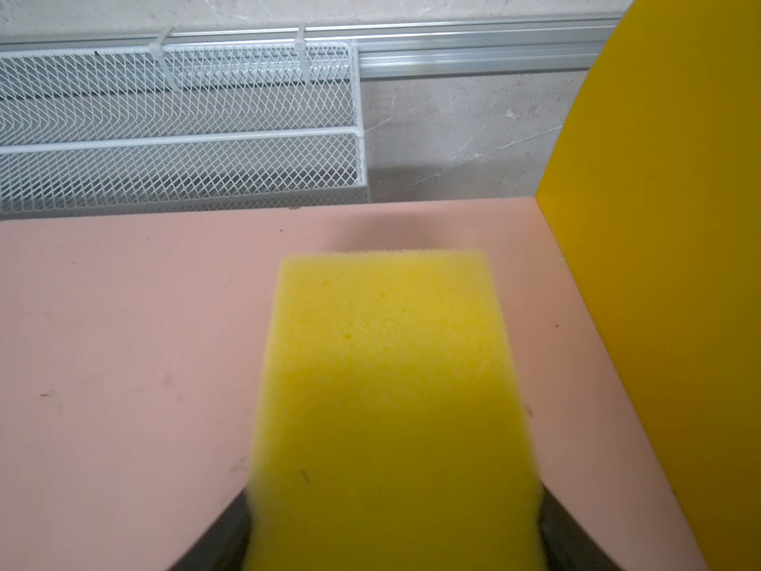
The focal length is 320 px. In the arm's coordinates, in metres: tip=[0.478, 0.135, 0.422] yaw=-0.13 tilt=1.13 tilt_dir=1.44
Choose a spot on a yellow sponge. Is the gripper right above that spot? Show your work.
Yellow sponge: pixel (376, 405)
Where the gripper would land: (392, 468)
Offset right in the picture ≈ -0.004 m
Offset up in the picture ≈ 0.010 m
Picture right, in the arm's axes = (cos(yaw), sin(yaw)) = (cos(-0.13), sin(-0.13)) = (0.992, -0.130)
Picture up, in the arm's axes = (-sin(yaw), cos(yaw)) = (0.130, 0.992)
Move = offset right × picture right + offset up × picture up = -0.004 × (0.992, -0.130) + 0.010 × (0.130, 0.992) = (-0.003, 0.010) m
Goal = tip + move = (0.478, 0.135) + (-0.003, 0.010) = (0.475, 0.145) m
Distance to move = √((-0.003)² + 0.010²) = 0.010 m
Lined up (within 0.02 m)? 0.010 < 0.02, so yes
